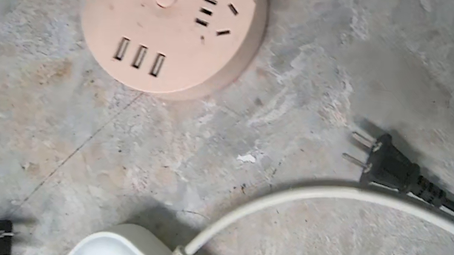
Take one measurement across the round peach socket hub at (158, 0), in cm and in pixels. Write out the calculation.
True size ≈ 11.1 cm
Edges: (82, 0), (266, 0)
Size in pixels = 266 − 82 = 184 px
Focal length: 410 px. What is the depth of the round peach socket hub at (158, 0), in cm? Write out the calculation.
Depth = focal length × true size / size in pixels = 410 × 11.1 / 184 = 24.7 cm
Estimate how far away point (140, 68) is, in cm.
23.6
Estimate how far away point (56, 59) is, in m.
0.28
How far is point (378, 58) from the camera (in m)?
0.25
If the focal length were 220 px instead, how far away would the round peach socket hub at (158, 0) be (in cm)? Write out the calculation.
Depth = focal length × true size / size in pixels = 220 × 11.1 / 184 = 13.3 cm
